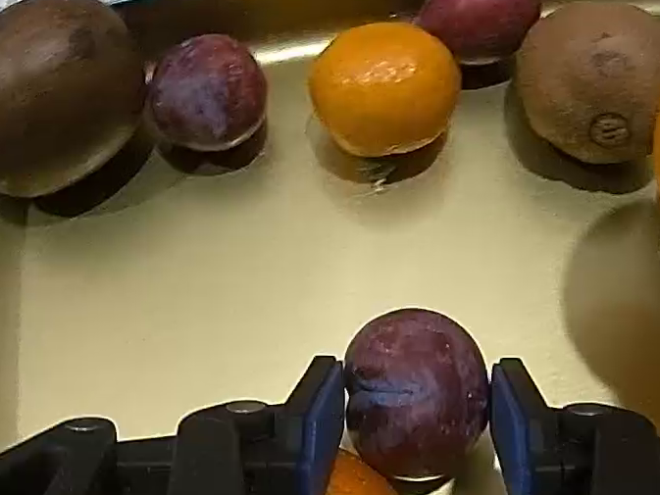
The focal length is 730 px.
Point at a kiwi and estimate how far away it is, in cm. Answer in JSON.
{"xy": [595, 95], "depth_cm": 20.2}
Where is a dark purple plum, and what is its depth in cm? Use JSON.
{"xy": [415, 392], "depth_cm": 14.5}
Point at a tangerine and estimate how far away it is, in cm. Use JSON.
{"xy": [382, 87], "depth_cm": 20.8}
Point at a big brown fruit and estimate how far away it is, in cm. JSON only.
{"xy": [45, 89], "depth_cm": 18.5}
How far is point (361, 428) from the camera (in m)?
0.15
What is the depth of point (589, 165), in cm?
23.6
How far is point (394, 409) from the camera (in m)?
0.14
